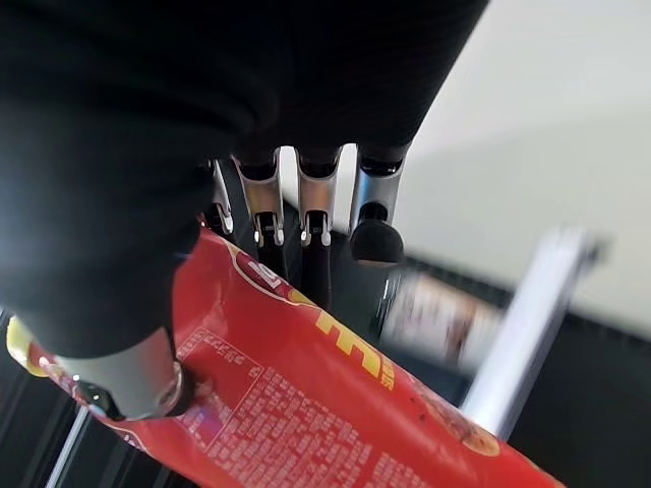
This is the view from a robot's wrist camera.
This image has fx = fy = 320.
Input: Answer this for the image: the surface at (x=514, y=211) closer to the camera than the surface at (x=282, y=300)? Answer yes or no.
Output: no
Input: What is the depth value of the surface at (x=246, y=277) (cm)?
Output: 11.5 centimetres
Input: Work out how far the surface at (x=401, y=104) is from the camera's viewpoint. Give it in cm.
Output: 7.1 centimetres
Input: Can you estimate how far the surface at (x=282, y=300) is from the surface at (x=208, y=398) (cm)?
Output: 3.8 centimetres
